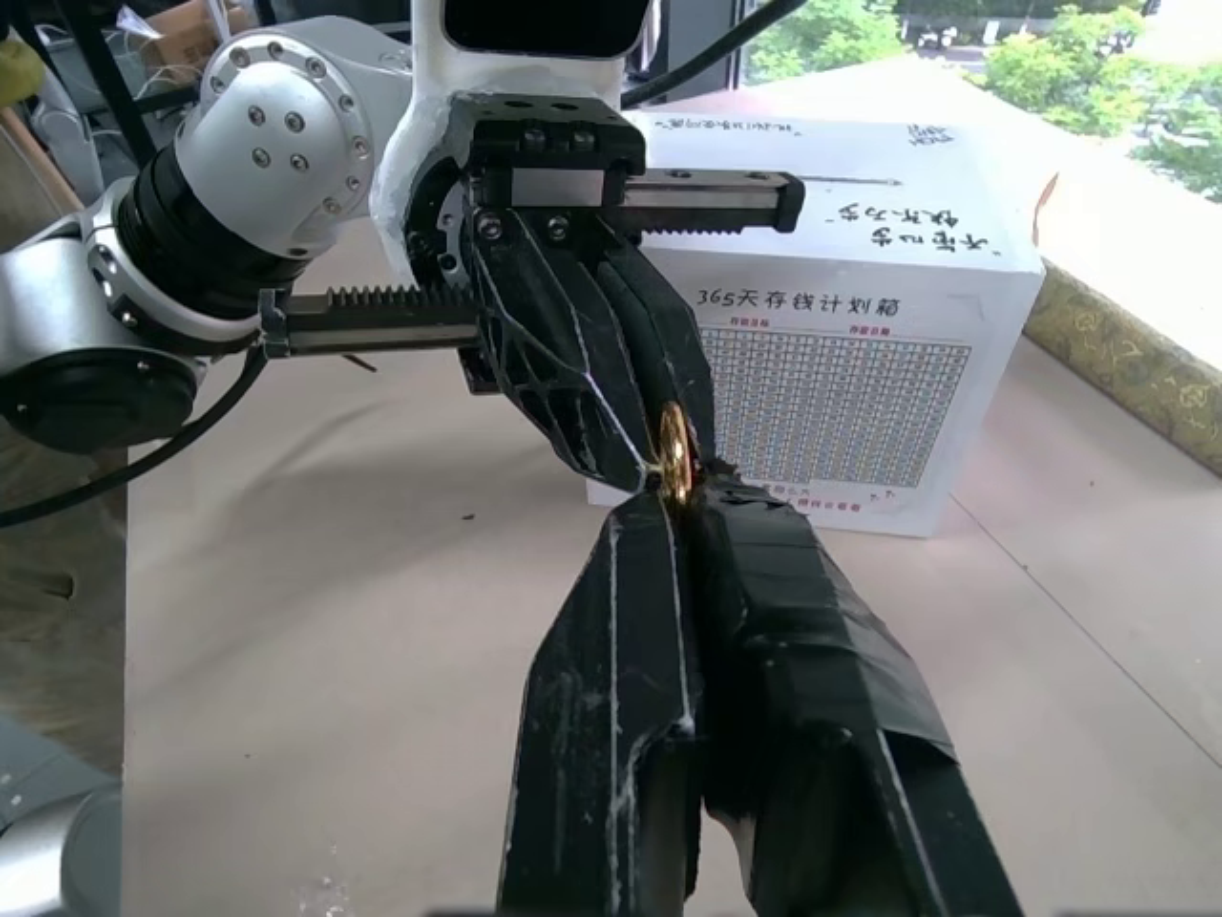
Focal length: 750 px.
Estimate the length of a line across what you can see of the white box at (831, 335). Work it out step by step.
True size ~ 20.7 cm
Edges: (823, 526), (841, 124)
Size in the image = sqrt((841 - 823)**2 + (526 - 124)**2) = 402 px
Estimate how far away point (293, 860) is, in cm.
26.8
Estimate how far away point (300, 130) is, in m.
0.22
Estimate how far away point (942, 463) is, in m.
0.36
